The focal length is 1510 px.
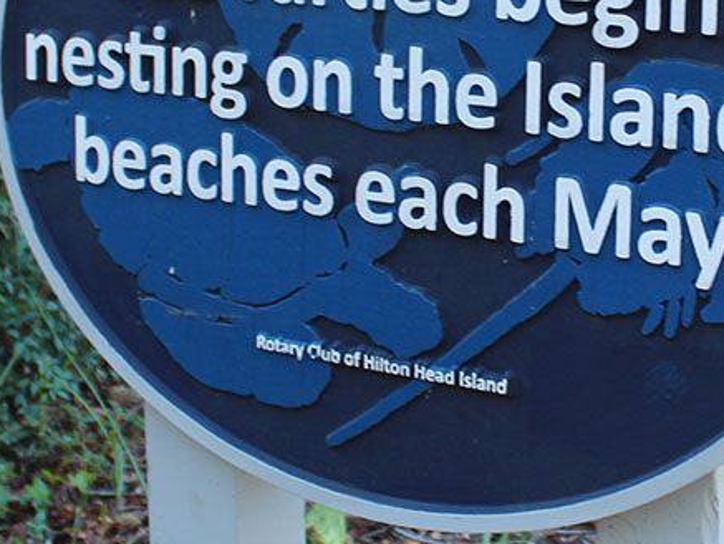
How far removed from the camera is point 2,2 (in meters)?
2.02

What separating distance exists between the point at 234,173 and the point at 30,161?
33 centimetres

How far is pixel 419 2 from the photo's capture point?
167 centimetres

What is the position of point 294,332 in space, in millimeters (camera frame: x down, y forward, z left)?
(71, 1844, 81)

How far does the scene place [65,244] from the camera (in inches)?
80.4

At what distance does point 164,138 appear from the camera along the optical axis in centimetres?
191

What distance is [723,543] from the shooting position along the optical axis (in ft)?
5.41

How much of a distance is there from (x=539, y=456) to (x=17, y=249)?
7.73ft

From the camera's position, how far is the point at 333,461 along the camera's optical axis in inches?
73.2

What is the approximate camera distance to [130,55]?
1.92 meters

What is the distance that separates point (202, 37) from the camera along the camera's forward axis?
6.10ft

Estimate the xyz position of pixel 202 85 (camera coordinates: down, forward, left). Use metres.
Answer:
(-0.23, 1.85, 0.19)

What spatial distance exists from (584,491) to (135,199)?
686 millimetres

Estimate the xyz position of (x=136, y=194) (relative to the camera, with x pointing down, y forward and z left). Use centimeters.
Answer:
(-10, 195, 29)

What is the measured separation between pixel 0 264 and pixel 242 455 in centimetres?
205

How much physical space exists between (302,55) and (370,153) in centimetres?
15

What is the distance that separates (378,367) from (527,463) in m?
0.21

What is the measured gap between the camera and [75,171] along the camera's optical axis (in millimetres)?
1992
